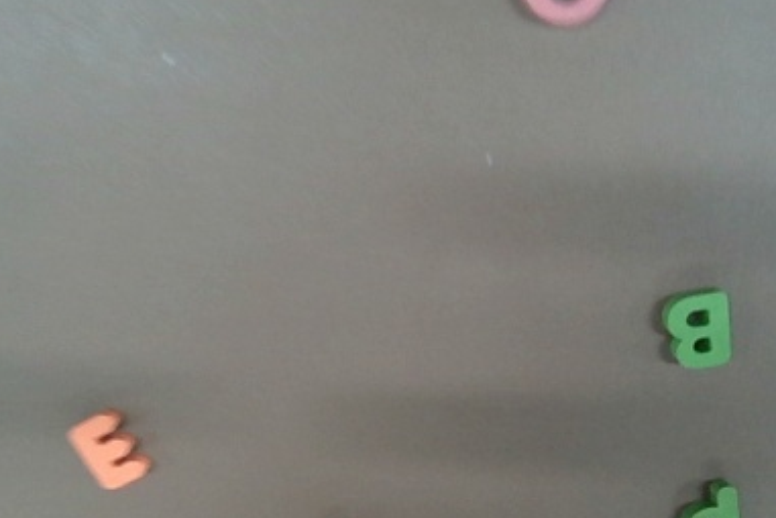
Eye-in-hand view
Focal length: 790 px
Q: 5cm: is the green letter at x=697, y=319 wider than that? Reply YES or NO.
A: NO
